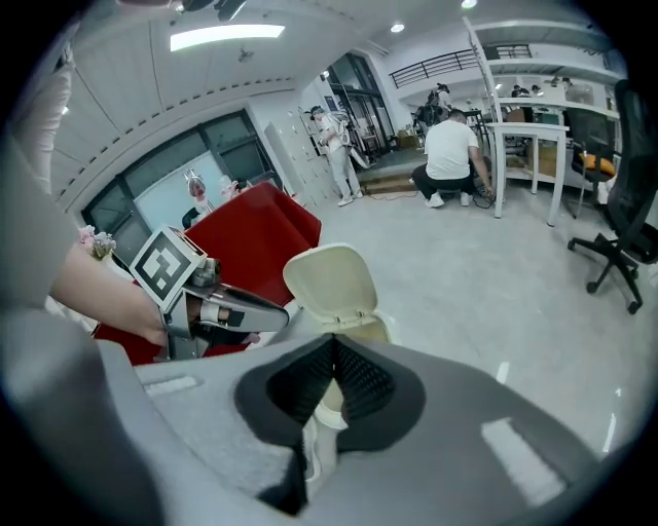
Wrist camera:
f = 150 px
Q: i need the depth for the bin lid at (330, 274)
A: About 0.33 m
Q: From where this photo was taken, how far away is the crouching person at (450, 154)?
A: About 0.97 m
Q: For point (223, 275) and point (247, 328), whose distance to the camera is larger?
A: Point (223, 275)
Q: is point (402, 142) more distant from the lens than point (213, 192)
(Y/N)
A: Y
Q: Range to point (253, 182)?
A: About 2.72 m
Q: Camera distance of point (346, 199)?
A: About 2.60 m
